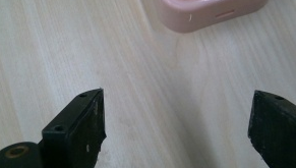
the point at <260, 26> depth from viewpoint (cm)	16.1
the pink dish near <205, 12> distance to camera (cm)	14.2
the point at <281, 78> z distance from camera (cm)	15.3
the point at <260, 26> ↔ the pink dish near <205, 12> distance (cm)	5.1
distance from the point at <281, 78> to the point at <104, 12> (cm)	14.2
the point at <104, 12> z distance from camera (cm)	17.7
estimated depth of the point at <199, 101> (cm)	15.7
the point at <258, 35> depth value (cm)	16.0
